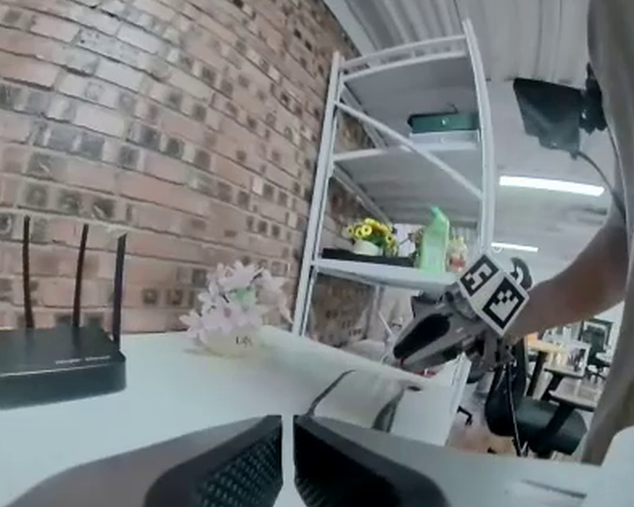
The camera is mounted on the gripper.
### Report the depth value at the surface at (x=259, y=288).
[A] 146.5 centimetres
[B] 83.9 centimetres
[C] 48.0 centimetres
[C]

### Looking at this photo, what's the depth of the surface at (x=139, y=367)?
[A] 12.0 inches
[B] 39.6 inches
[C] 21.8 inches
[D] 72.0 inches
[A]

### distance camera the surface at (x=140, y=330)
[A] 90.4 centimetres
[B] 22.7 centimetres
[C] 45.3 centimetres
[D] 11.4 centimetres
[C]

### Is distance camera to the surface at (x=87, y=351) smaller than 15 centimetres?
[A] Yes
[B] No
[B]

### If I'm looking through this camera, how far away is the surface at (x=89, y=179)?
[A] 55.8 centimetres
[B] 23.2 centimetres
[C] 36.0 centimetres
[C]

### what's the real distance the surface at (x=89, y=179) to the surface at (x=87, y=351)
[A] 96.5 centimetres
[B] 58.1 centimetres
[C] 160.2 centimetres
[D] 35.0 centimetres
[D]

